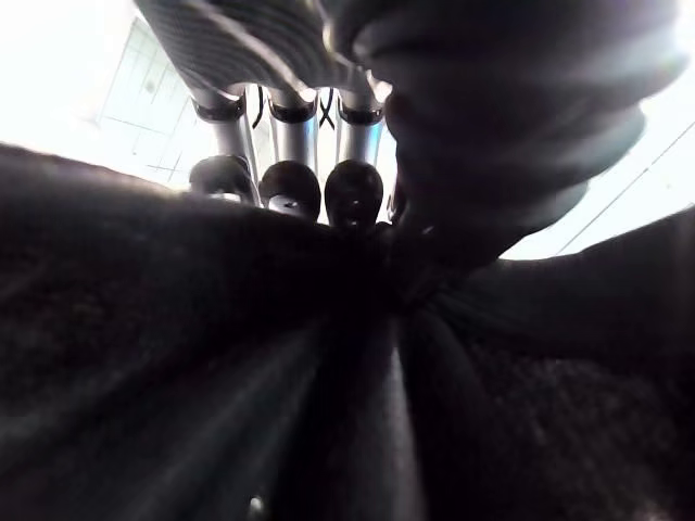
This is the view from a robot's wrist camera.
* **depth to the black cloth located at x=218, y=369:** 48 mm
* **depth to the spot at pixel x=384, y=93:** 76 mm
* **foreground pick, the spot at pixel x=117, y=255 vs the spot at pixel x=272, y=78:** the spot at pixel x=117, y=255
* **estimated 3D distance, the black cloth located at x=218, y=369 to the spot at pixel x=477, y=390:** 40 mm
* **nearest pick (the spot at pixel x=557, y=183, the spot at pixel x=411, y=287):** the spot at pixel x=557, y=183
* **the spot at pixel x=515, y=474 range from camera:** 45 mm
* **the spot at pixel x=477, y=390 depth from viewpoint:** 54 mm
